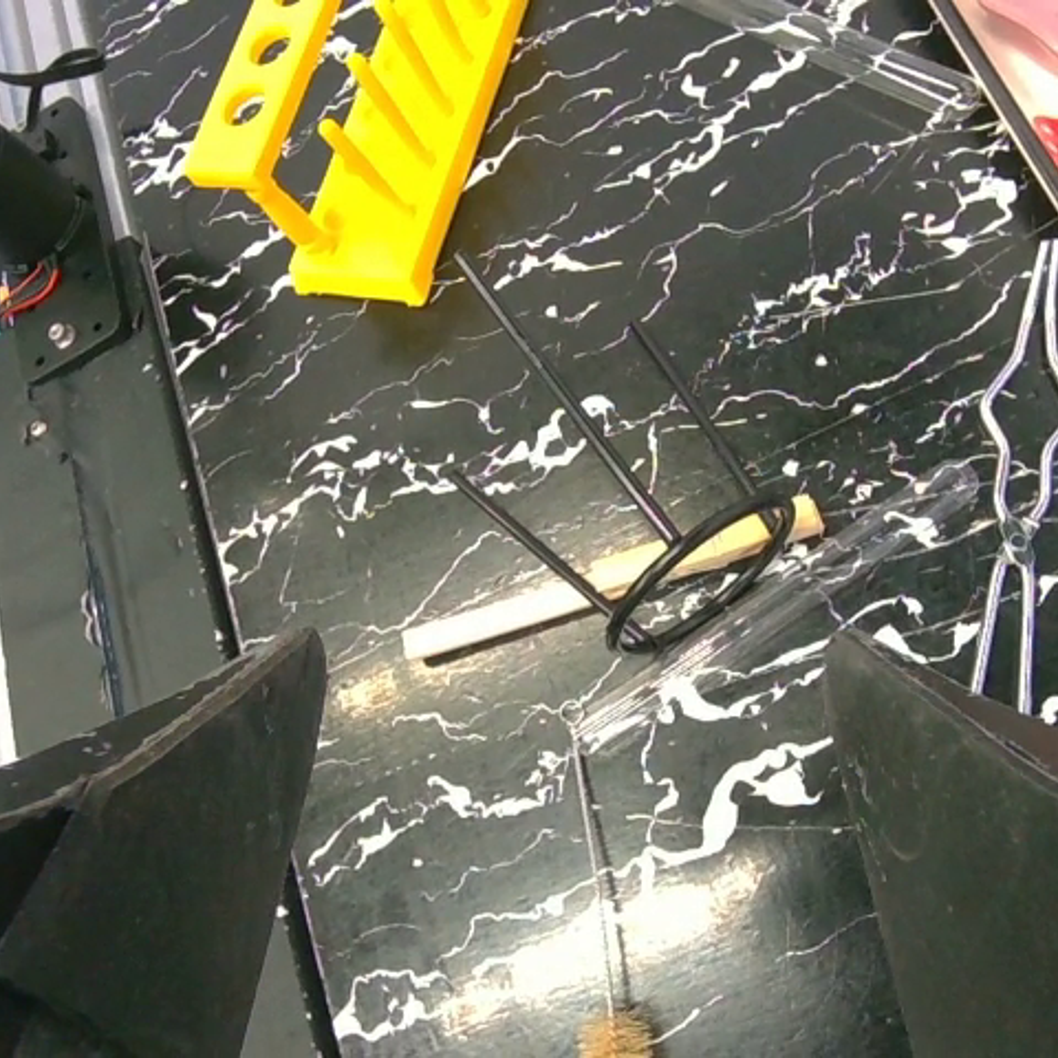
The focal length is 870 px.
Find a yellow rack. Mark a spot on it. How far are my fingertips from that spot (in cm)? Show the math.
Where the fingertips would meet: at (571, 651), depth: about 14.9 cm
Yellow rack: at (369, 241), depth: about 42.7 cm
Ahead = object depth - fingertip depth = 42.7 - 14.9 = 27.8 cm
Right of the fingertips: about -10.4 cm
Down from the fingertips: about -16.7 cm
Straight-line distance = sqrt(ahead^2 + right^2 + down^2) = sqrt(27.8^2 + (-10.4)^2 + (-16.7)^2) = 34.1 cm
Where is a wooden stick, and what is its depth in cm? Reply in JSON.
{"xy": [556, 600], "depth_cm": 35.1}
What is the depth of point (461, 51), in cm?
43.3
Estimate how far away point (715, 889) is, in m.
0.31
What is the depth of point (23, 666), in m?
0.43
